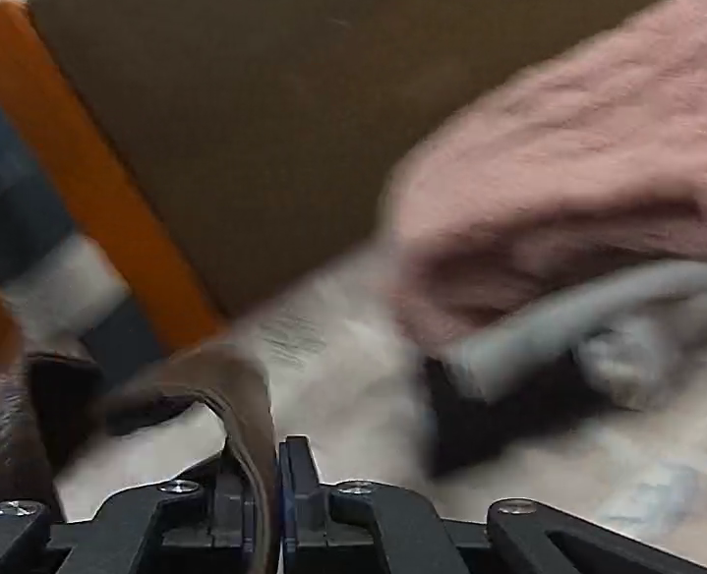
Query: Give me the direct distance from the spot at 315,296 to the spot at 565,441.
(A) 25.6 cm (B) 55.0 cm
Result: A
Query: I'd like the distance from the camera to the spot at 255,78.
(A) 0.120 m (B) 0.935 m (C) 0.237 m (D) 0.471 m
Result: D
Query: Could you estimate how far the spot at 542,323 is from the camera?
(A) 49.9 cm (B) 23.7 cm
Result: B
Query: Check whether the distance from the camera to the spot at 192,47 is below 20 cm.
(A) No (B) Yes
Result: A
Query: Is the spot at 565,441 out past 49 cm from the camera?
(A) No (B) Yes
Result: A
